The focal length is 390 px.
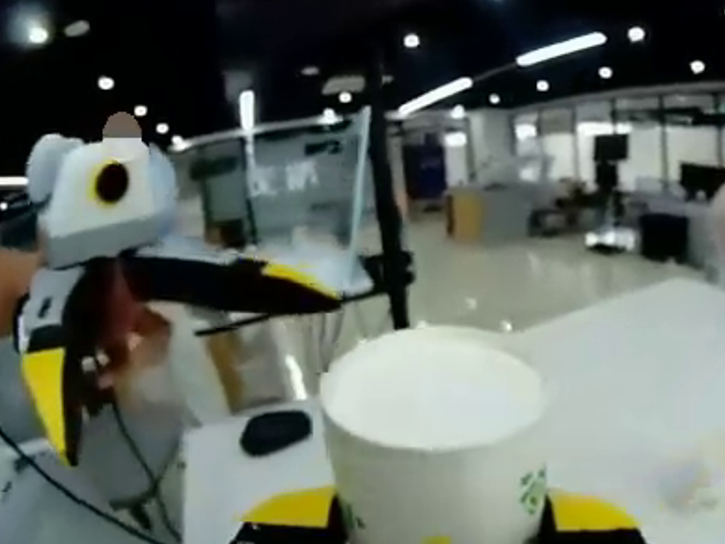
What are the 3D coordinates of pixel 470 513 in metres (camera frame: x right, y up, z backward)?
(0.020, -0.048, -0.066)

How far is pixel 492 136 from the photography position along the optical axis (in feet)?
17.824

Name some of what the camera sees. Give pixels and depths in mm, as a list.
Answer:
- paper cup (437,472): 66 mm

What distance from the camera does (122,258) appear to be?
20.9cm

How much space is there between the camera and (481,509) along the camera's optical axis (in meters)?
0.066

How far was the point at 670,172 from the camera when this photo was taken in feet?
13.488

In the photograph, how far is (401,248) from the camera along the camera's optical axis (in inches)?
28.42

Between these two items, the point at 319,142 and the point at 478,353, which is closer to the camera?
the point at 478,353

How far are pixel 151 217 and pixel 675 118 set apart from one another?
5.990 m

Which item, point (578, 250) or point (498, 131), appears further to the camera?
point (498, 131)

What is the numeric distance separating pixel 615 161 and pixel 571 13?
1783 mm

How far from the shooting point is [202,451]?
1.519 ft

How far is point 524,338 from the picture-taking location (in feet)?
2.119

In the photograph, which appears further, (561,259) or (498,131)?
(498,131)

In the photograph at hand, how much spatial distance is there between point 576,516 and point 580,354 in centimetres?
56.4

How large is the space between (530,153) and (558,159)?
0.423 metres

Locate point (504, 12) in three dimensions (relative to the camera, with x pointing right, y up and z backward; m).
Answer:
(1.299, 2.785, -3.300)

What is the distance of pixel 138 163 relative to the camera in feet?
0.640
